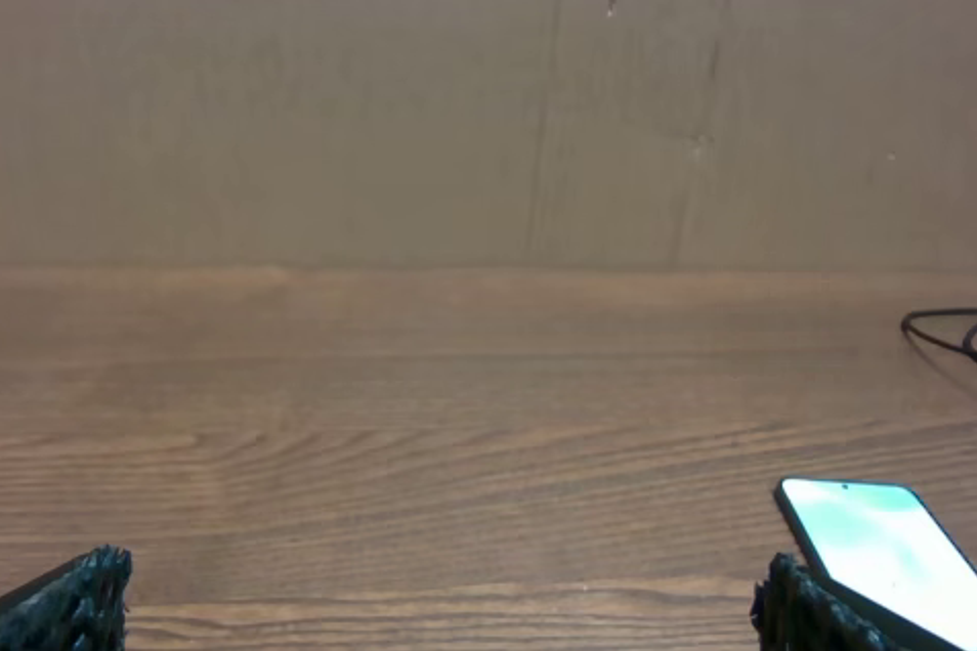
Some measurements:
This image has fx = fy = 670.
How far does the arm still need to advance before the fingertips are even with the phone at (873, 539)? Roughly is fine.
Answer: 0.19 metres
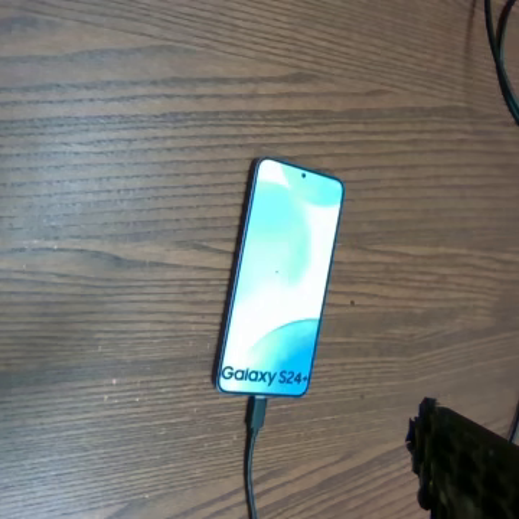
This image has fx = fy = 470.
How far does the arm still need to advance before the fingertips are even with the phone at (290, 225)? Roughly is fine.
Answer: 0.22 metres
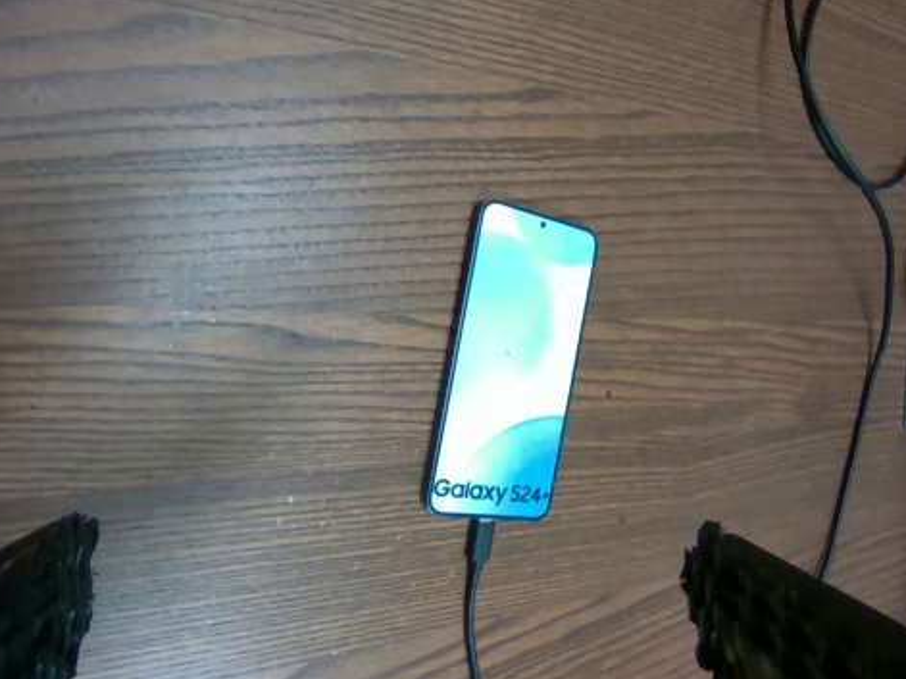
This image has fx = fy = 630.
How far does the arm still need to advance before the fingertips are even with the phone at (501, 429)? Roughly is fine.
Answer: 0.19 metres
